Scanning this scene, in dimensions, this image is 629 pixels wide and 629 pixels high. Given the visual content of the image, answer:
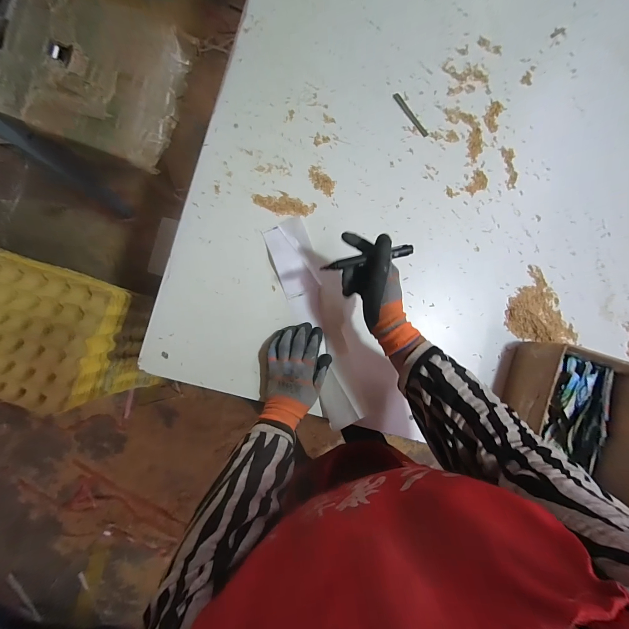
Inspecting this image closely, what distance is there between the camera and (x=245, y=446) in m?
0.396

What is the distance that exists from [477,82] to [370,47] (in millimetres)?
227

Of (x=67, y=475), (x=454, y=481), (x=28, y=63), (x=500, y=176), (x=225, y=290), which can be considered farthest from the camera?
(x=67, y=475)

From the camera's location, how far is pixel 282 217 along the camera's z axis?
52.7 centimetres

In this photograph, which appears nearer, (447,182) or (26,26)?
(447,182)

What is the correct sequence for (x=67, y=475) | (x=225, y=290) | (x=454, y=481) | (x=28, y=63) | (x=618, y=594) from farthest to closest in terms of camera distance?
(x=67, y=475)
(x=28, y=63)
(x=225, y=290)
(x=454, y=481)
(x=618, y=594)

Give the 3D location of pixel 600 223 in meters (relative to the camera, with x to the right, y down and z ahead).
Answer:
(0.562, -0.179, 0.569)

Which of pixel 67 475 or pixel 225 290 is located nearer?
pixel 225 290

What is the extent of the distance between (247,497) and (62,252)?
5.455 ft

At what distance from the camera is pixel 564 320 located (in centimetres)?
54.9

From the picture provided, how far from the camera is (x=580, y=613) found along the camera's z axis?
0.487 ft

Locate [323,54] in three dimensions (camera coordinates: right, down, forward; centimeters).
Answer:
(1.7, -50.8, 56.3)

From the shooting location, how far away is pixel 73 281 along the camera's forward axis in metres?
0.672

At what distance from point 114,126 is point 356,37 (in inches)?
22.40

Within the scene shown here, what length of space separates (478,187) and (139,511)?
175.9cm

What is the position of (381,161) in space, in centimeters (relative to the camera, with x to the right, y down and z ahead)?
(12.7, -29.1, 54.9)

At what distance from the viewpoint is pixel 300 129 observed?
1.784 ft

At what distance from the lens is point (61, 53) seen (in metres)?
0.678

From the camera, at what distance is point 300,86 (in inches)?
21.80

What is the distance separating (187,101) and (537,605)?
1.750m

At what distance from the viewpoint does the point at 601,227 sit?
568 mm

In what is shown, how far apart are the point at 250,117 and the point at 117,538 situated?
176.3cm

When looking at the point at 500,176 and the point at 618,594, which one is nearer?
the point at 618,594
